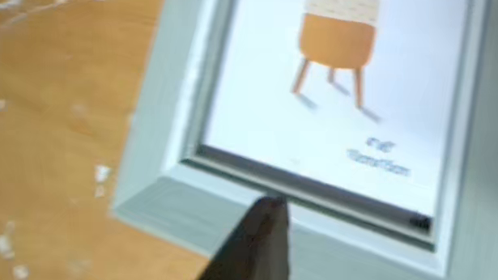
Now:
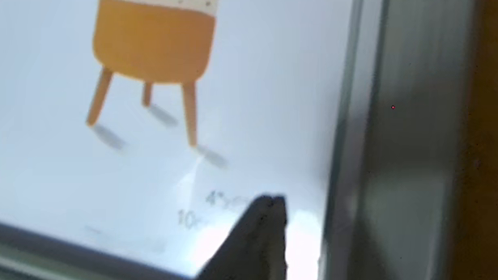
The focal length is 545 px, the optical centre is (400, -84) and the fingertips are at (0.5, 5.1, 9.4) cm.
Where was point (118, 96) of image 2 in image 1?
[313, 75]
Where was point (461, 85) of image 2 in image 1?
out of view
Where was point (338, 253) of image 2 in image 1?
[450, 181]
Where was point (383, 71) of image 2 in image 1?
[481, 68]
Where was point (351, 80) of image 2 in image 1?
[461, 71]
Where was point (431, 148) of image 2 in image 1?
out of view
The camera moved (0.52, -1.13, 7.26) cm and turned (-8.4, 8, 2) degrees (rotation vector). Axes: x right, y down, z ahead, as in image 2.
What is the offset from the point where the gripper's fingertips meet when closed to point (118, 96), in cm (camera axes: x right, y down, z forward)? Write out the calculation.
Match in image 1: (313, 75)
Lens distortion: small
Without the rotation = (313, 75) rotated by (8.4, -8, -2) degrees = (241, -1)
Parallax in x = 241 - 118 = 123 px
Pixels from centre = 241 - 400 = -159 px
Depth = (focal length × move right - pixels from centre × move ahead) / parallax = (545 × 0.52 - (-159) × 7.26) / 123 = (283.4 - (-1154.34)) / 123 = 1437.74 / 123 = 11.7 cm
Right of the camera ≈ -6.1 cm
Down from the camera ≈ 3.6 cm
From the fingertips = (right, down, depth) - fingertips = (-6.1, 3.6, 11.7) - (0.5, 5.1, 9.4) = (-6.6, -1.5, 2.3) cm
Between the fingers? no
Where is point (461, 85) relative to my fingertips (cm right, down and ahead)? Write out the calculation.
Match in image 1: out of view, so can't triangulate
Depth by eye ≈ 10.5 cm
Right of the camera ≈ 1.2 cm
Down from the camera ≈ 3.0 cm
From the fingertips = (right, down, depth) - fingertips = (1.2, 3.0, 10.5) - (0.5, 5.1, 9.4) = (0.7, -2.1, 1.1) cm
Between the fingers? no
